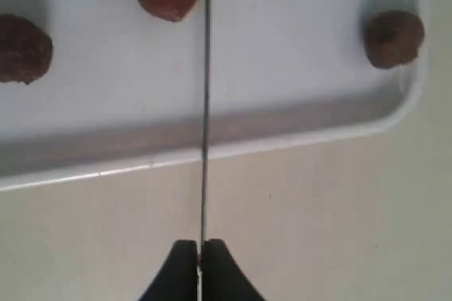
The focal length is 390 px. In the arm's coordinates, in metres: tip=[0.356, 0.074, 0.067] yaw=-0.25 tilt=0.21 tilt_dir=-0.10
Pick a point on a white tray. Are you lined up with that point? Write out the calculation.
White tray: pixel (116, 105)
Spot straight below the gripper: (164, 177)
Offset right in the image ≈ -0.022 m
Offset up in the image ≈ 0.036 m
Image right, in the arm's axes = (cos(yaw), sin(yaw)) = (cos(-0.25), sin(-0.25)) = (0.969, -0.247)
Image up, in the arm's axes = (-sin(yaw), cos(yaw)) = (0.247, 0.969)
Move = offset right · image right + offset up · image up = -0.022 · (0.969, -0.247) + 0.036 · (0.247, 0.969) = (-0.012, 0.040) m
New position = tip + move = (0.356, 0.074) + (-0.012, 0.040) = (0.344, 0.114) m
Length of the move = √((-0.012)² + 0.040²) = 0.042 m
Lined up (within 0.02 m)? 0.042 ≥ 0.02, so no
